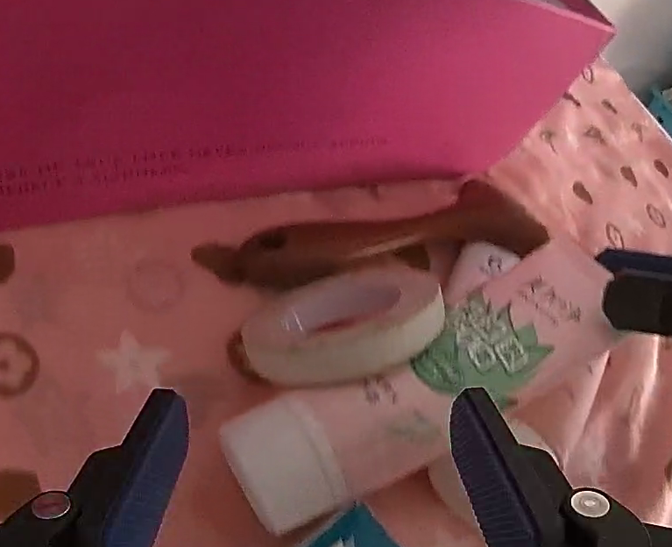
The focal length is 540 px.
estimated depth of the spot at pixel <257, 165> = 18.8 centimetres
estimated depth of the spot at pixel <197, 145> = 16.4 centimetres
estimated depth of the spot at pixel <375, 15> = 14.5 centimetres
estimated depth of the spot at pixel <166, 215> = 18.6 centimetres
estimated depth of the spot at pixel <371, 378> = 13.7 centimetres
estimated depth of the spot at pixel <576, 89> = 39.6 centimetres
